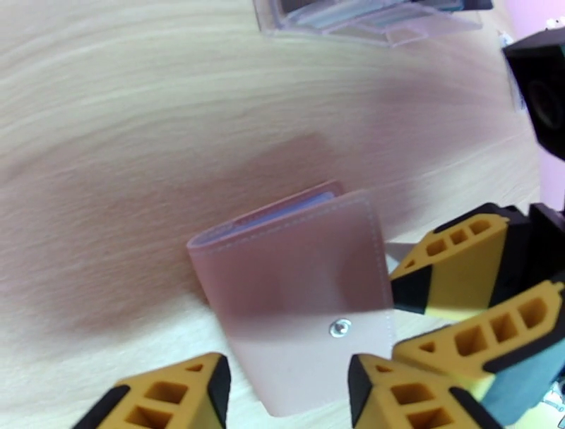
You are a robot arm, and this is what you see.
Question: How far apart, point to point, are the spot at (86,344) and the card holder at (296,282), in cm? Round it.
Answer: 10 cm

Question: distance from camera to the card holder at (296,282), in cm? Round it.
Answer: 11 cm

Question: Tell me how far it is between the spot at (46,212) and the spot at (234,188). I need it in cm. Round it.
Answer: 8 cm

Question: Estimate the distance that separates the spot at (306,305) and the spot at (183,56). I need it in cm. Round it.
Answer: 11 cm

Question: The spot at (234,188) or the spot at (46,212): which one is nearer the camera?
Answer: the spot at (46,212)

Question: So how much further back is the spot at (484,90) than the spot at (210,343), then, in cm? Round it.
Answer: 11 cm

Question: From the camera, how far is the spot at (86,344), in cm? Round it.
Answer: 10 cm

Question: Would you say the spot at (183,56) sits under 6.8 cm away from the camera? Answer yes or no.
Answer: no

